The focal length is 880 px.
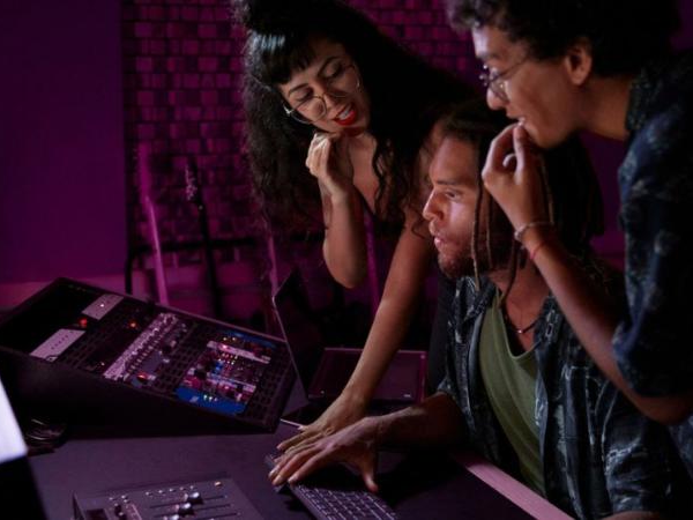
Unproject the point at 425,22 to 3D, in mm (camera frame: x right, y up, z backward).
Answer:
(415, 1244, -4624)

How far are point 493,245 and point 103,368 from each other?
2.46 feet

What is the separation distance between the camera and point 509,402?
1602 millimetres

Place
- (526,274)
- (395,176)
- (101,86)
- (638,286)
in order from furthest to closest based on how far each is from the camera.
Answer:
(101,86) → (395,176) → (526,274) → (638,286)

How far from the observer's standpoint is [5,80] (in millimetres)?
4086

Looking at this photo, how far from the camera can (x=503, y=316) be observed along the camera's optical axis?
163 cm

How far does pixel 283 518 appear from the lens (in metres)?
1.28

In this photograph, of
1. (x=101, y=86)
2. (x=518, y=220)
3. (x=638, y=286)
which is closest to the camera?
(x=638, y=286)

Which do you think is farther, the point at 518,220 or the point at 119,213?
the point at 119,213

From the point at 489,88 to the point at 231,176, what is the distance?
3.45 m

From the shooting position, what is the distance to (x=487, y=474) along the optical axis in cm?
145

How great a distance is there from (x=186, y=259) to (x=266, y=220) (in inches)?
88.5

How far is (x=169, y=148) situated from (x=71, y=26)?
27.8 inches

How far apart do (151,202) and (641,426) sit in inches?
126

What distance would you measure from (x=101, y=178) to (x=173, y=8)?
0.88 m

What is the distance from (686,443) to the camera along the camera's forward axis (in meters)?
1.08

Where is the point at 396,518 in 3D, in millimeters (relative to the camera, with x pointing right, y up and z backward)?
(73, -373, -1277)

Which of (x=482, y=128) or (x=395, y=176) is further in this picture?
(x=395, y=176)

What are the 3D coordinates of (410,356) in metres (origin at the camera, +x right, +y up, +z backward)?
(0.16, -0.24, -2.16)

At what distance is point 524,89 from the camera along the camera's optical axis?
1.09 m

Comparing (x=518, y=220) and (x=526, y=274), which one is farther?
(x=526, y=274)

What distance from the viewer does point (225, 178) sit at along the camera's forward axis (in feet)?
14.7

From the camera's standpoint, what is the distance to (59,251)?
4.32 m
